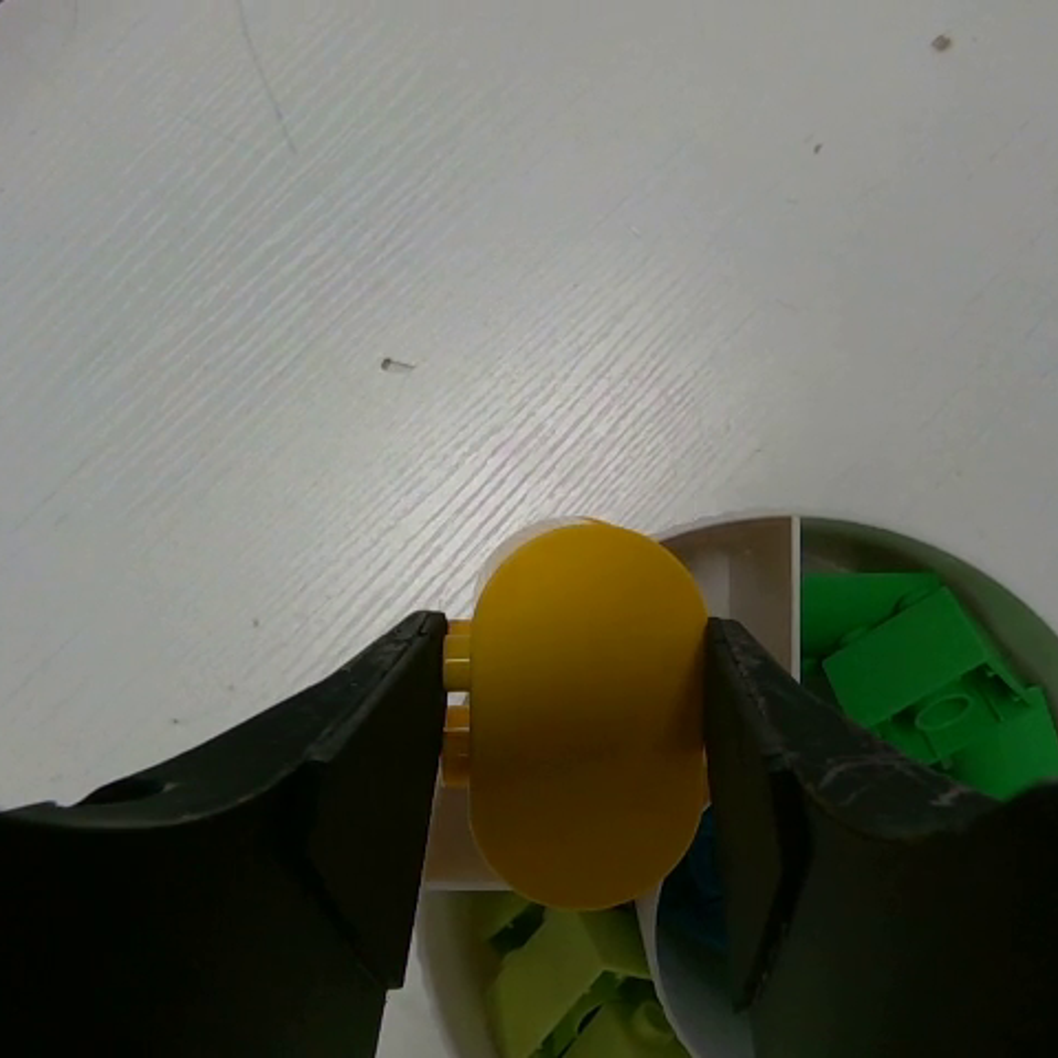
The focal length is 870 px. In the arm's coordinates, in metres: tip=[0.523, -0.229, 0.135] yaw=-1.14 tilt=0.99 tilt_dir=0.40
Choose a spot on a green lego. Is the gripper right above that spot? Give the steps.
Green lego: pixel (583, 959)
Spot straight below the gripper: (576, 634)
Offset right in the picture ~ 0.003 m
Offset up in the picture ~ -0.068 m
Picture right, in the arm's axes = (cos(yaw), sin(yaw)) = (cos(-1.14), sin(-1.14)) = (0.418, -0.909)
Picture up, in the arm's axes = (-sin(yaw), cos(yaw)) = (0.909, 0.418)
Move = offset right * picture right + offset up * picture up = 0.003 * (0.418, -0.909) + (-0.068) * (0.909, 0.418) = (-0.061, -0.031) m
Target = tip + move = (0.523, -0.229) + (-0.061, -0.031) = (0.462, -0.260) m
Length of the move = sqrt((-0.061)**2 + (-0.031)**2) = 0.068 m
Lined up (within 0.02 m)? 0.068 >= 0.02, so no
